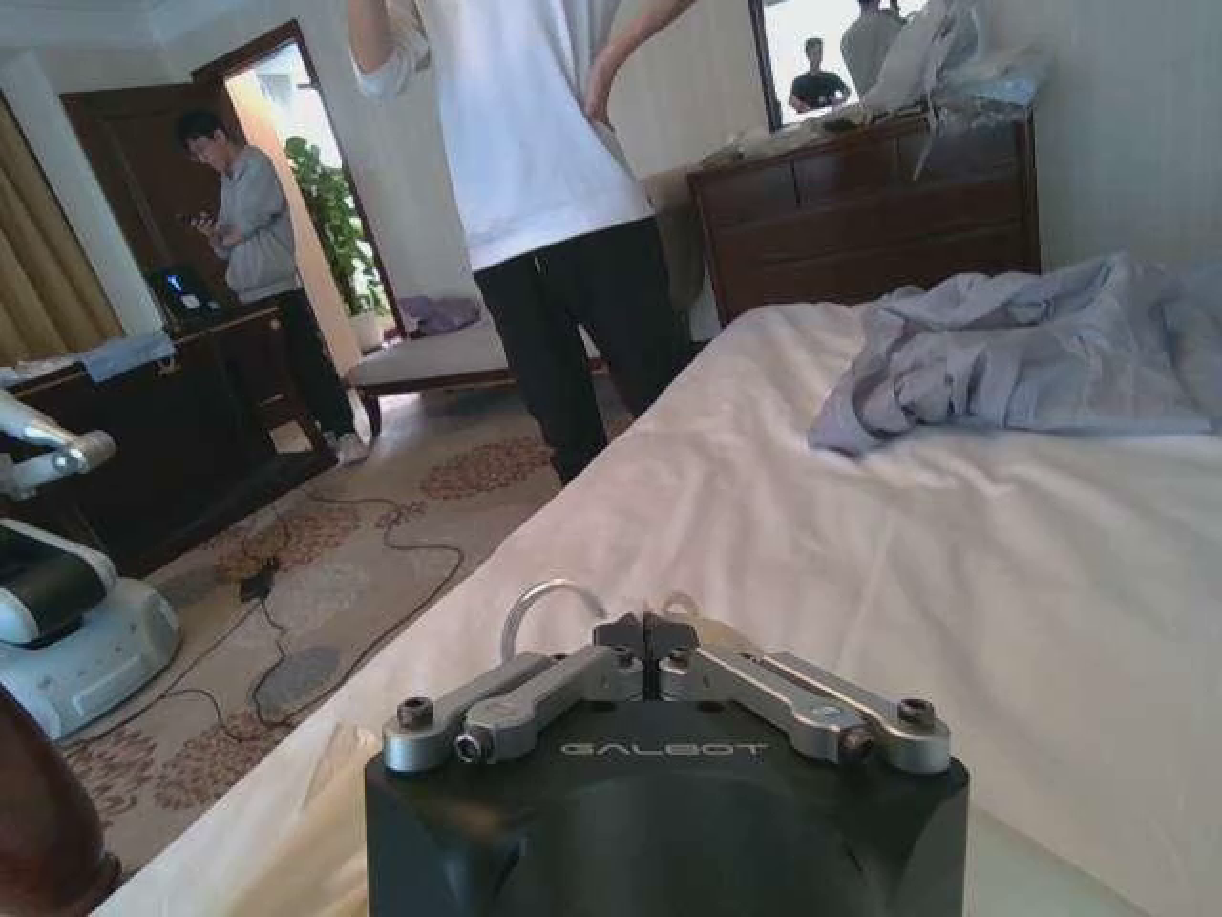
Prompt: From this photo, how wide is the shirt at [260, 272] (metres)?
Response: approx. 0.290 metres

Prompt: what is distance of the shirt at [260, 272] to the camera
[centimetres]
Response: approx. 341.0 centimetres

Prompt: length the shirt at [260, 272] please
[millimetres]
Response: approx. 627 millimetres

